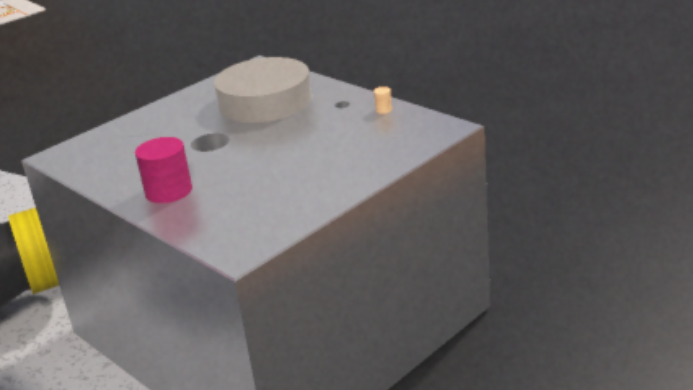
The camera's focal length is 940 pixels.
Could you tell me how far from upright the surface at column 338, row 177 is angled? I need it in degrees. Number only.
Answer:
90
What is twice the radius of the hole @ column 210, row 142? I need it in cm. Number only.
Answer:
1.2
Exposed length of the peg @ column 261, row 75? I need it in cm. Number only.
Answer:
1.0
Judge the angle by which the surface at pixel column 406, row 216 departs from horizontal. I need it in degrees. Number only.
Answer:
90
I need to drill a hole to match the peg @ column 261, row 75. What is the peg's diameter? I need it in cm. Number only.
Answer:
3.2
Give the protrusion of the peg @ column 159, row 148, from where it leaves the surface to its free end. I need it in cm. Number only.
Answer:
1.4
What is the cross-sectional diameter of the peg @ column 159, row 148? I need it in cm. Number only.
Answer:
1.4
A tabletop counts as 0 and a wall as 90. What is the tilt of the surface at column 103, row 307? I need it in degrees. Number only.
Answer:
90
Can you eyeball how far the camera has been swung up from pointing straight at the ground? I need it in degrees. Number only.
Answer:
59
